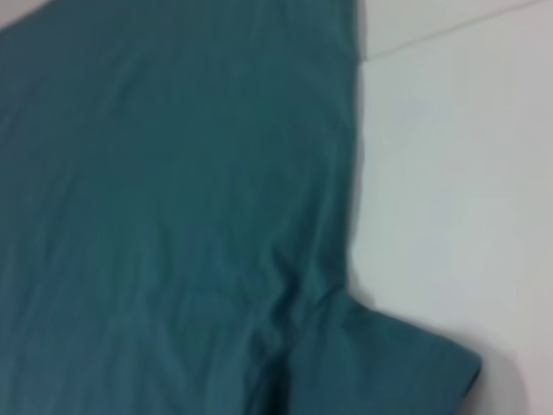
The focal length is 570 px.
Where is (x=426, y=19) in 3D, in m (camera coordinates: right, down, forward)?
(0.094, -0.118, 0.365)

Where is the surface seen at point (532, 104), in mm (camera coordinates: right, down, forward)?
(130, -52, 295)

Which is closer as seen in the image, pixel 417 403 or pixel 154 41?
pixel 417 403

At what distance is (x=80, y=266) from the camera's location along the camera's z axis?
16.30 inches

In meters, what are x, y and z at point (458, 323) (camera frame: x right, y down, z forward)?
(0.081, 0.052, 0.257)

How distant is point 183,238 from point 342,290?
0.407ft

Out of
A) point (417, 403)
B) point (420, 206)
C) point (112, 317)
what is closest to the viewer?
point (417, 403)

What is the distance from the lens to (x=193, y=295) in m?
0.341

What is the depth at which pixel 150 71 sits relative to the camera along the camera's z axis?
51.1 cm

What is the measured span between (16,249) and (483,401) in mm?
378

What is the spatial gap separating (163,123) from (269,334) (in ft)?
0.733

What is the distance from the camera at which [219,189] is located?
0.381 m

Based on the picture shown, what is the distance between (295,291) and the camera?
1.000ft

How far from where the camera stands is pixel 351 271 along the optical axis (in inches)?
11.82

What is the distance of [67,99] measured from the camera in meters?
0.565

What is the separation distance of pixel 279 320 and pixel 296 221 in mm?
60

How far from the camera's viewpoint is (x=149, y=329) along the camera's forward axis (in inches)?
13.63

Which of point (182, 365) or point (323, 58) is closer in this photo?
point (182, 365)

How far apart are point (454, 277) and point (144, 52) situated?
1.241ft

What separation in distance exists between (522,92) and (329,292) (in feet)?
0.474

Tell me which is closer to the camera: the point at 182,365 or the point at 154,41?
the point at 182,365

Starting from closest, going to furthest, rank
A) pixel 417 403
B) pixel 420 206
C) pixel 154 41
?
pixel 417 403 < pixel 420 206 < pixel 154 41

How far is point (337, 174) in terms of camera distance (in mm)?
335
